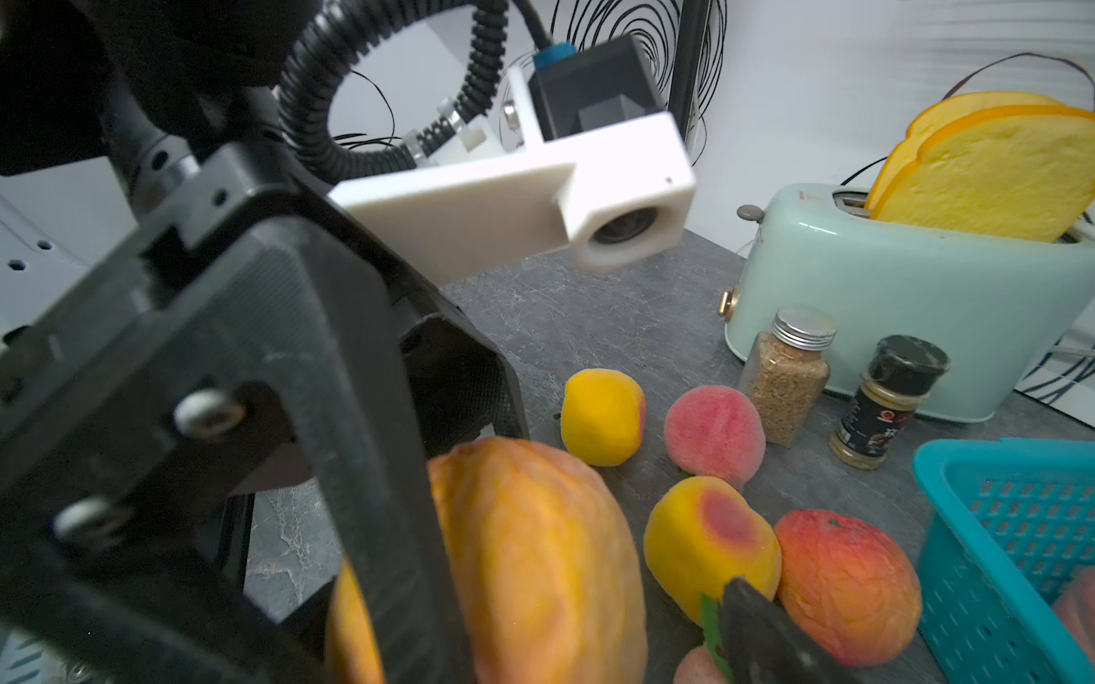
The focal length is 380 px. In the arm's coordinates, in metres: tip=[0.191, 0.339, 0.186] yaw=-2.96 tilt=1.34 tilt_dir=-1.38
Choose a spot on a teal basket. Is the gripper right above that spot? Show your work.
Teal basket: at (978, 535)
Where the gripper would land: (538, 558)
Offset right in the picture ≈ 0.202 m
Offset up in the picture ≈ 0.042 m
Picture right, in the arm's axes = (cos(yaw), sin(yaw)) = (cos(-2.96), sin(-2.96)) = (-0.984, -0.181)
Picture up, in the arm's axes = (-sin(yaw), cos(yaw)) = (0.181, -0.984)
Move = offset right * picture right + offset up * picture up = 0.202 * (-0.984, -0.181) + 0.042 * (0.181, -0.984) = (-0.191, -0.078) m
Target = tip + move = (0.191, 0.339) + (-0.191, -0.078) = (0.000, 0.261) m
Length of the move = sqrt((-0.191)^2 + (-0.078)^2) = 0.206 m
Lined up (within 0.02 m)? 0.206 >= 0.02, so no
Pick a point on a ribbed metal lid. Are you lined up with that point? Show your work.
Ribbed metal lid: at (804, 326)
Where the gripper would land: (538, 558)
Offset right in the picture ≈ 0.201 m
Offset up in the picture ≈ 0.191 m
Picture right, in the arm's axes = (cos(yaw), sin(yaw)) = (cos(-2.96), sin(-2.96)) = (-0.984, -0.181)
Picture up, in the arm's axes = (-sin(yaw), cos(yaw)) = (0.181, -0.984)
Move = offset right * picture right + offset up * picture up = 0.201 * (-0.984, -0.181) + 0.191 * (0.181, -0.984) = (-0.163, -0.224) m
Target = tip + move = (0.191, 0.339) + (-0.163, -0.224) = (0.028, 0.115) m
Length of the move = sqrt((-0.163)^2 + (-0.224)^2) = 0.277 m
Lined up (within 0.02 m)? 0.277 >= 0.02, so no
